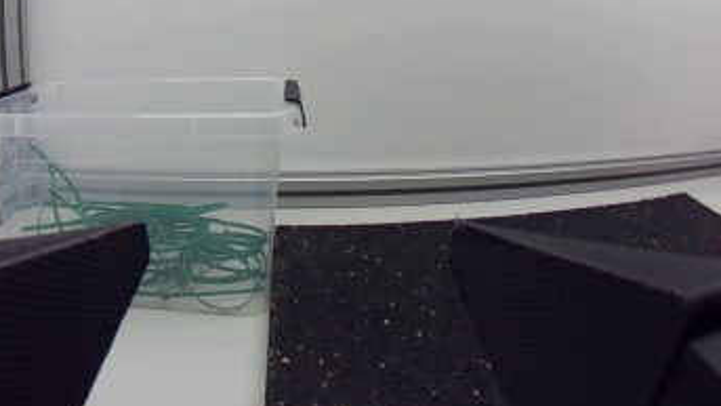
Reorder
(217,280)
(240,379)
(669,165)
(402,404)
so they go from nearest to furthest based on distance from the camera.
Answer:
(402,404)
(240,379)
(217,280)
(669,165)

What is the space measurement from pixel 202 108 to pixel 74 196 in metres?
0.187

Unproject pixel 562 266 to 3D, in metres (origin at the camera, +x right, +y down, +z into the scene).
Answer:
(0.032, 0.011, 0.071)

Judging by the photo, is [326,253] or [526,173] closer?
[326,253]

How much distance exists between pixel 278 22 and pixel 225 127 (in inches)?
12.54

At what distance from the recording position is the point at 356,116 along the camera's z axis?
630mm

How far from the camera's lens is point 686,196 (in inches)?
23.80

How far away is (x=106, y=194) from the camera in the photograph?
12.70 inches

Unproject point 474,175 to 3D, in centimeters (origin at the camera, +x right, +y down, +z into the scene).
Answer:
(15.6, -3.4, 64.5)

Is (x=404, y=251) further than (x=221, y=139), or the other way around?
(x=404, y=251)

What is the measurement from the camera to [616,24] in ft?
2.097

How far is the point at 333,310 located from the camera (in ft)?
1.269

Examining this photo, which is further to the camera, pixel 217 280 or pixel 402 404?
pixel 217 280

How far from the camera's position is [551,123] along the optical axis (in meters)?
0.680

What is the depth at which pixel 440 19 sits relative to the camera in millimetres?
597

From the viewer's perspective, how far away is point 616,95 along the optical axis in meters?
0.684

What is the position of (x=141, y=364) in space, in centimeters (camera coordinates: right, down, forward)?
(-15.3, 12.6, 31.1)

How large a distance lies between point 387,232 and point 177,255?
24.3cm

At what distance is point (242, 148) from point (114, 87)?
0.769ft

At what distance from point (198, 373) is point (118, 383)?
5.8cm

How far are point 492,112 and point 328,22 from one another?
266 mm

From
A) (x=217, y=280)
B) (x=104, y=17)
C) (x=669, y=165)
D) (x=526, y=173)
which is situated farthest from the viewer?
(x=669, y=165)

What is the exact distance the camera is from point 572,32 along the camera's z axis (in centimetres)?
63.3
